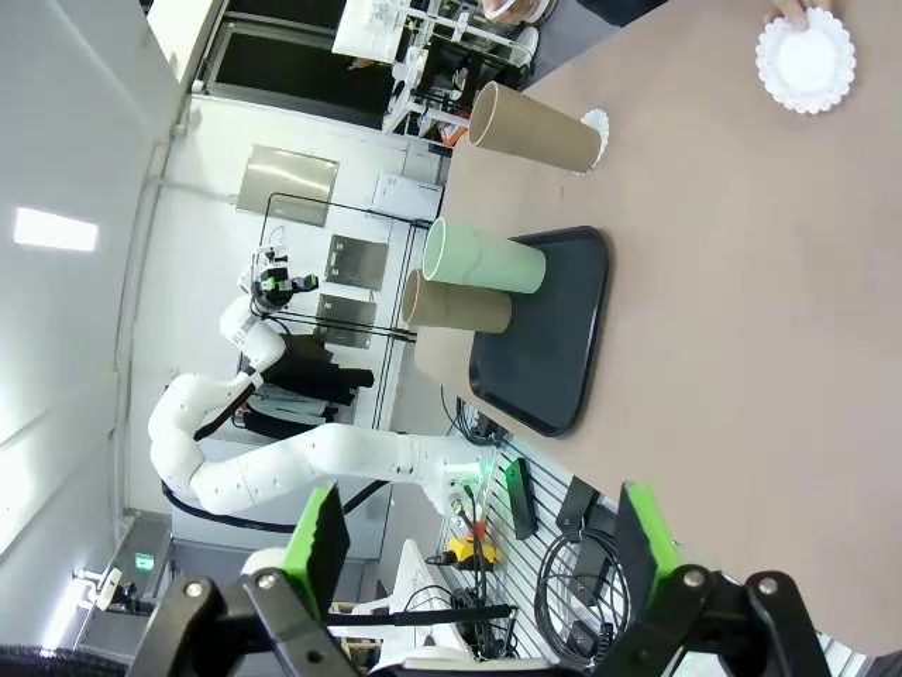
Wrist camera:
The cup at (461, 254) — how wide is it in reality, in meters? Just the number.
0.071
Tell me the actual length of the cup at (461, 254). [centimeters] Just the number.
17.0
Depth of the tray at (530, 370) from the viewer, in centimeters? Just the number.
70.3
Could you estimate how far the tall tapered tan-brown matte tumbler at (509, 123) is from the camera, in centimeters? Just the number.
54.8
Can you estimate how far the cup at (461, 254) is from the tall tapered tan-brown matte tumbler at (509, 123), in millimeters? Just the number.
180
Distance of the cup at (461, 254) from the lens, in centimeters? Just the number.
64.3
